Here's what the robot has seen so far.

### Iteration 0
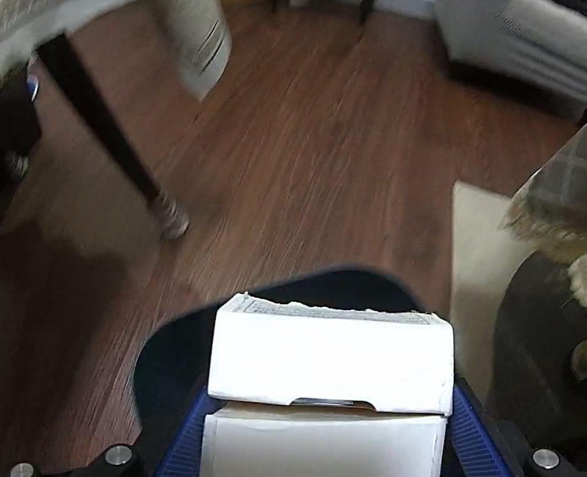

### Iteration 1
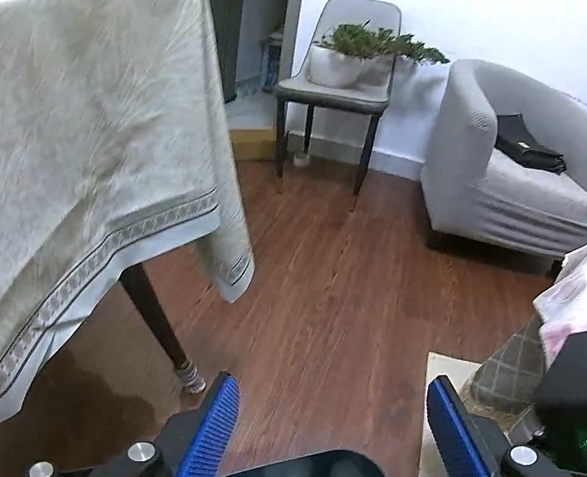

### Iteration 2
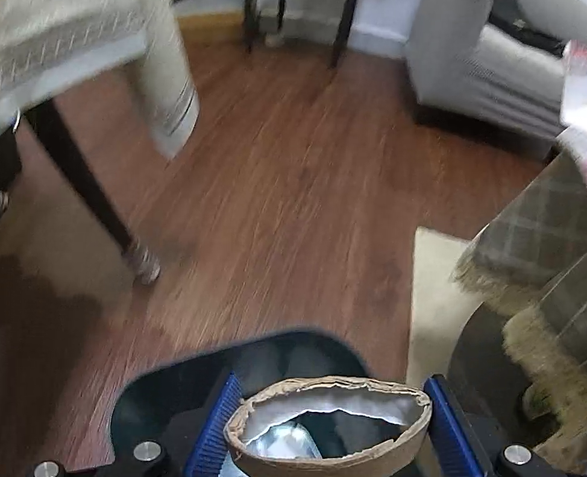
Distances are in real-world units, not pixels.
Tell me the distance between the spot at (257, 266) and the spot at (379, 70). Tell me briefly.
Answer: Roughly 107.3 cm in a straight line.
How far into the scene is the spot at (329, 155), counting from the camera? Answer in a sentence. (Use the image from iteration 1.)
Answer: The spot at (329, 155) sits about 181.2 cm away.
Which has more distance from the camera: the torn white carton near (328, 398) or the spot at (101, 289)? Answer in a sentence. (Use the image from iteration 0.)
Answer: The spot at (101, 289) is more distant.
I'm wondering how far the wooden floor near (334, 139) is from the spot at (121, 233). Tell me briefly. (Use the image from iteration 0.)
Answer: Just about 48.3 cm.
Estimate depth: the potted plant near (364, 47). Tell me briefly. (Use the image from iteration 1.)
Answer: Around 113.7 cm.
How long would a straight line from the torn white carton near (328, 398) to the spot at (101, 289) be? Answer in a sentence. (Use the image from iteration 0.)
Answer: It comes to 59.1 cm.
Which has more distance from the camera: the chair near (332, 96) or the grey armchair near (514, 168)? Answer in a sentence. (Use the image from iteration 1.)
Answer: The chair is the more distant one.
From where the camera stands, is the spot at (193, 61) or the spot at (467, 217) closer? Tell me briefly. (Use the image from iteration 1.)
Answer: The spot at (193, 61).
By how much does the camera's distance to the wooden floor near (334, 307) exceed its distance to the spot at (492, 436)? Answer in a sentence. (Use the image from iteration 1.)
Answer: Depth difference is 88.7 cm.
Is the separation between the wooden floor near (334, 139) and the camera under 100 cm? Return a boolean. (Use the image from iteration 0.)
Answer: true
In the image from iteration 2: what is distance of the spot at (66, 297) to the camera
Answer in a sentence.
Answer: I'd say 61.2 cm.
